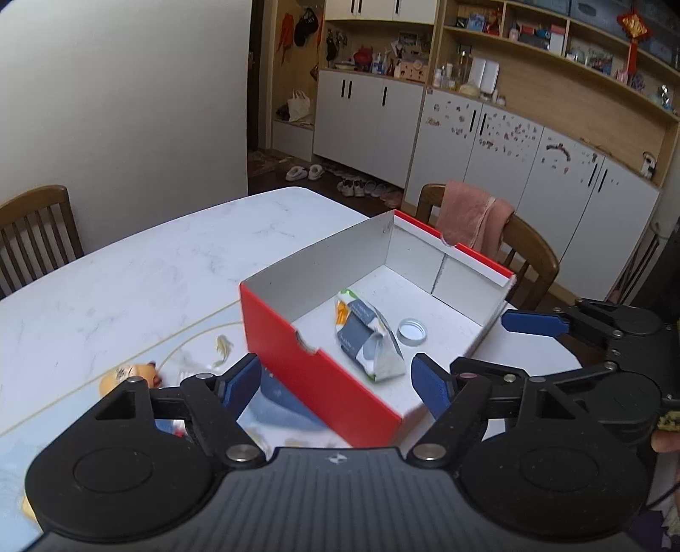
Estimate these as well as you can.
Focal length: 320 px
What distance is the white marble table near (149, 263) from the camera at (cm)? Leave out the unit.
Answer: 48.9
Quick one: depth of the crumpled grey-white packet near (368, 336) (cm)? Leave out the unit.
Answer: 34.9
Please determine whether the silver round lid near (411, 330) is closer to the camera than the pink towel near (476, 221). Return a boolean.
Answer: true
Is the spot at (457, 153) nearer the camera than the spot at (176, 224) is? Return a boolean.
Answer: false
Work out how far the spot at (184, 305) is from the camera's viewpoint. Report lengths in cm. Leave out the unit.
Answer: 42.7
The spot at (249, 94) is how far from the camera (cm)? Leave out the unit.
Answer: 265.5
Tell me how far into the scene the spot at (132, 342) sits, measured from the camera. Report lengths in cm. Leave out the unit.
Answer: 36.3
